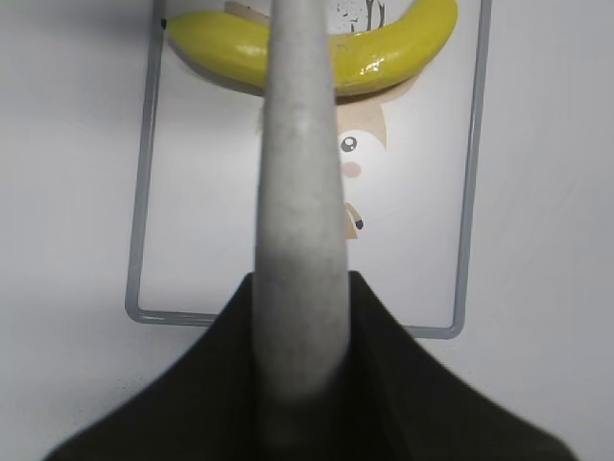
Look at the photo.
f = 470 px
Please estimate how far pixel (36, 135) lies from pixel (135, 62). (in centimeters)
7.6 centimetres.
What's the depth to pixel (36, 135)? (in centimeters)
29.7 centimetres.
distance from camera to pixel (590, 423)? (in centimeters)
32.8 centimetres.
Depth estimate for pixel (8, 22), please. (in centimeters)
29.5 centimetres.
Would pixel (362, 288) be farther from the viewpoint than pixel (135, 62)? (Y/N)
N.
